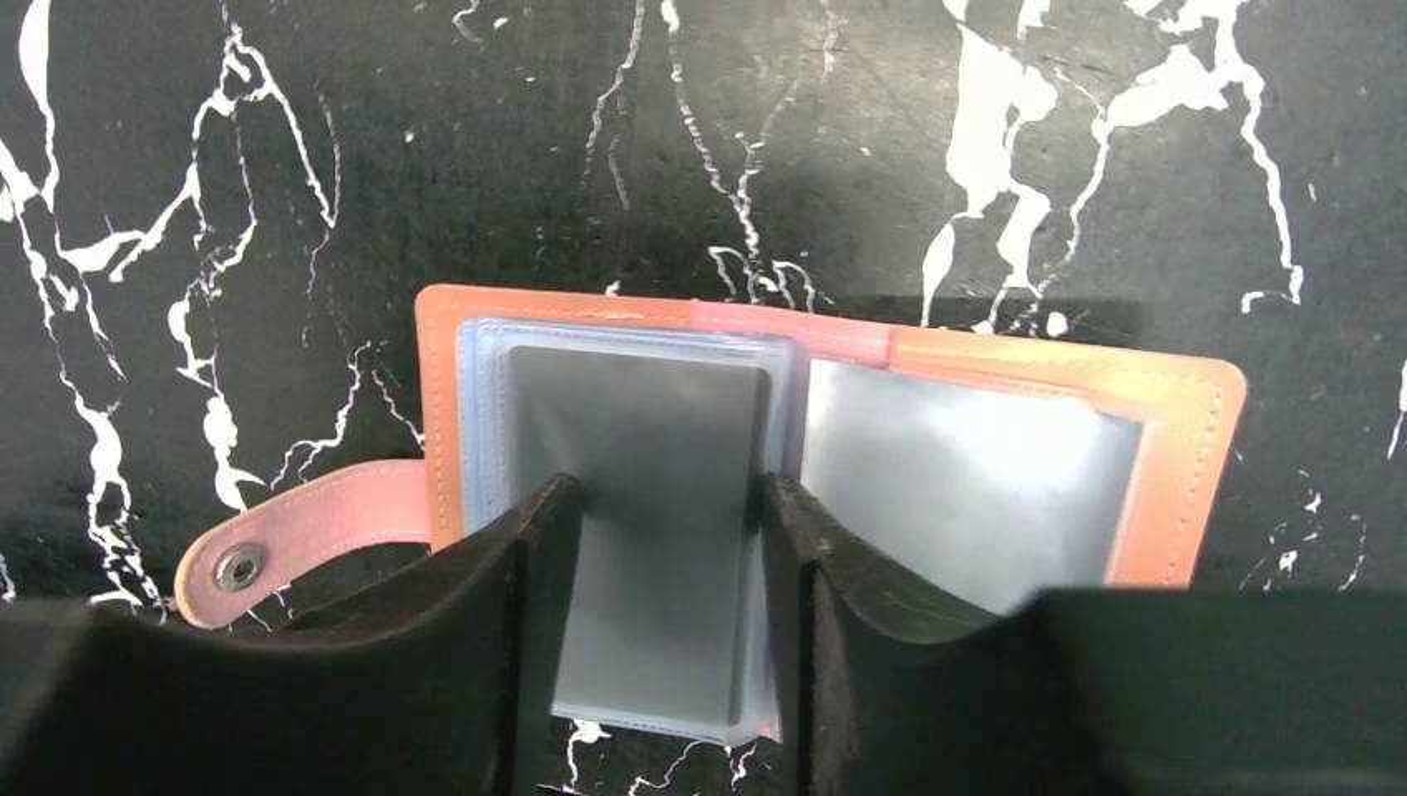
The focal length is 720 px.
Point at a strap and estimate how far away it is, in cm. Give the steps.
Pixel: (354, 509)
Opposite edges: (284, 493), (314, 567)
Apparent span = sqrt((314 - 284)^2 + (567 - 493)^2) = 80 px
Real span: about 1.8 cm
Depth = focal length * real span / apparent span = 720 * 1.8 / 80 = 16.2 cm
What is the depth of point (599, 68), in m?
0.138
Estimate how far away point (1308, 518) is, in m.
0.147
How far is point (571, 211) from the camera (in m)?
0.147
